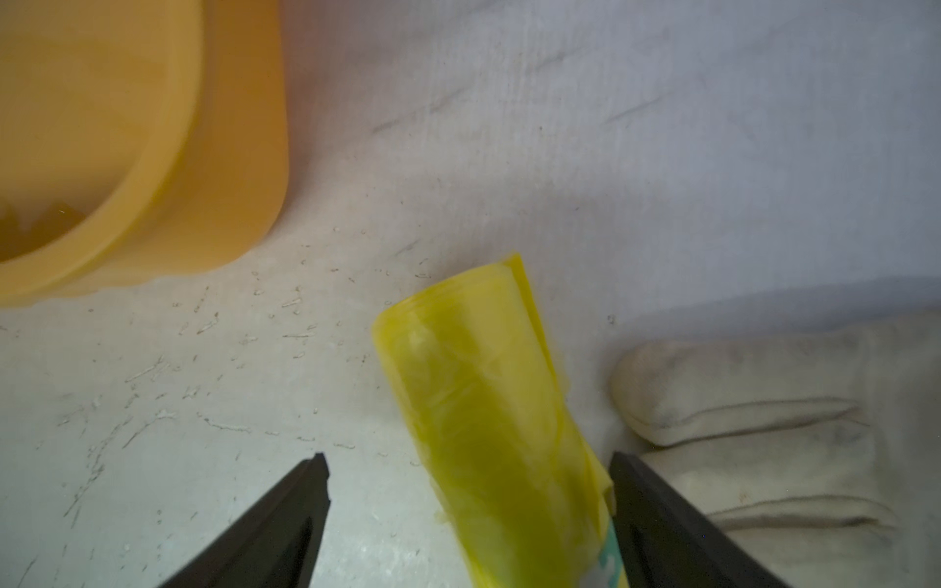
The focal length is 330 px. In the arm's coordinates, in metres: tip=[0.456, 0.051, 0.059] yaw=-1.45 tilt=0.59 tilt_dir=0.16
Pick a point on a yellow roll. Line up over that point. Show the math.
Yellow roll: pixel (473, 388)
Where the gripper would land: (467, 475)
Error right in the picture ≈ 0.002 m
Error up in the picture ≈ 0.024 m
Picture right, in the arm's axes = (cos(yaw), sin(yaw)) = (cos(-1.45), sin(-1.45)) = (0.121, -0.993)
Picture up, in the arm's axes = (-sin(yaw), cos(yaw)) = (0.993, 0.121)
Move = error right · picture right + error up · picture up = 0.002 · (0.121, -0.993) + 0.024 · (0.993, 0.121) = (0.024, 0.001) m
Goal = tip + move = (0.456, 0.051) + (0.024, 0.001) = (0.480, 0.052) m
Distance to move = √(0.024² + 0.001²) = 0.024 m
Lined up before the move (within 0.02 m)? 0.024 ≥ 0.02, so no
